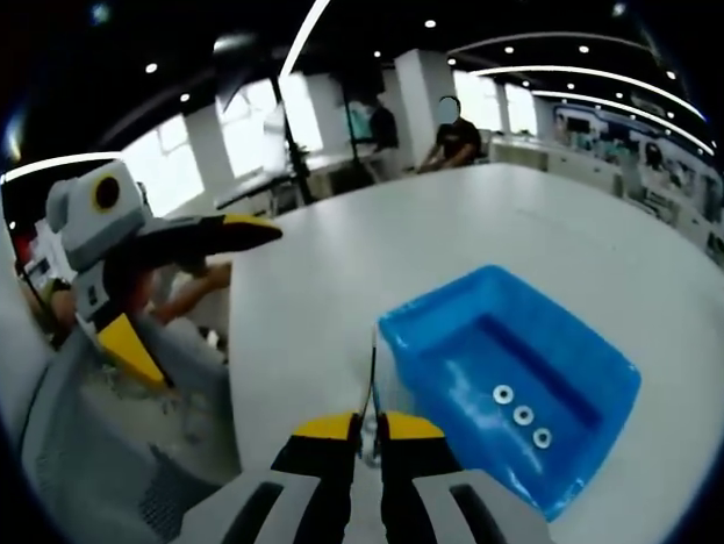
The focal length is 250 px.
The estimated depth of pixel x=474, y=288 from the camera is 0.20 m.
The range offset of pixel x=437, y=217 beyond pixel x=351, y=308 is 0.18 m.
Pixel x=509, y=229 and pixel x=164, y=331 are 0.51 m apart.
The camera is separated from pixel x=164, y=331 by 0.19 m.
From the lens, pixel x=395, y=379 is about 0.19 m away.
